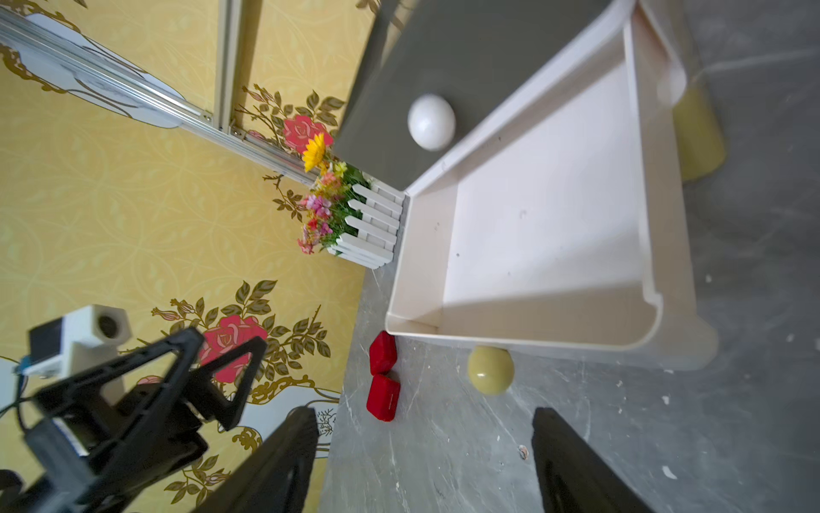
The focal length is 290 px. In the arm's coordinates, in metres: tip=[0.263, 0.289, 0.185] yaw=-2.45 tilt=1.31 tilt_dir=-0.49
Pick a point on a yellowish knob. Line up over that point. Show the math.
Yellowish knob: at (490, 371)
Going straight down, the gripper lands at: (661, 455)
Gap right in the picture ≈ -0.033 m
Gap up in the picture ≈ 0.037 m
Picture right, in the arm's axes = (cos(yaw), sin(yaw)) = (cos(-2.45), sin(-2.45)) = (-0.770, -0.638)
Picture up, in the arm's axes = (-sin(yaw), cos(yaw)) = (0.638, -0.770)
Move = gap right · picture right + gap up · picture up = -0.033 · (-0.770, -0.638) + 0.037 · (0.638, -0.770) = (0.049, -0.007) m
Target = tip + move = (0.263, 0.289) + (0.049, -0.007) = (0.312, 0.282) m
Distance to move = √(0.049² + (-0.007)²) = 0.049 m
Lined up to begin with (within 0.02 m)? 0.049 ≥ 0.02, so no
